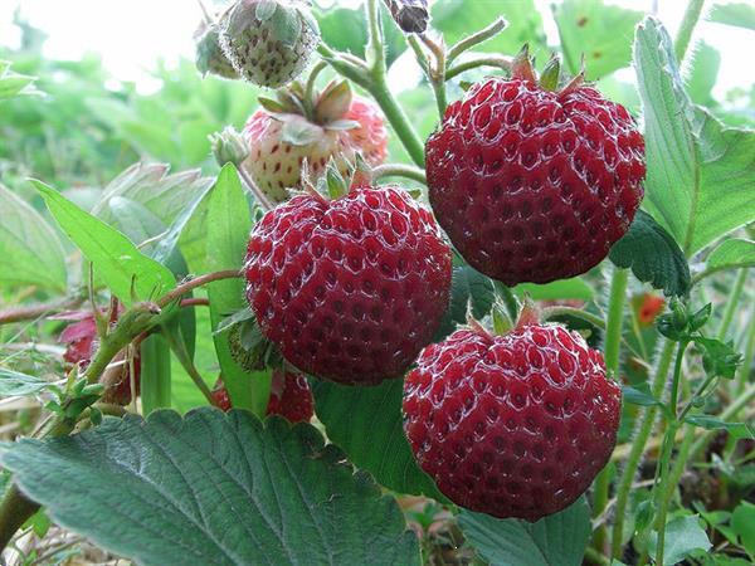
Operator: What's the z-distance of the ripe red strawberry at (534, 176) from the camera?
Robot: 16.6 cm
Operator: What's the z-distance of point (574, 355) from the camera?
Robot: 16.7 cm
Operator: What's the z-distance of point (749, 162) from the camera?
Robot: 17.6 cm
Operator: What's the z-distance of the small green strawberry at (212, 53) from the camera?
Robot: 20.2 cm
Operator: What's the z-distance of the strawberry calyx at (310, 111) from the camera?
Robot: 21.3 cm
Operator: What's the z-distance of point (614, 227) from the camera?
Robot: 17.0 cm
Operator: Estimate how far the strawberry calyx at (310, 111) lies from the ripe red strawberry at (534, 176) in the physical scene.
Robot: 5.7 cm
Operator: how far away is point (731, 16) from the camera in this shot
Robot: 22.1 cm
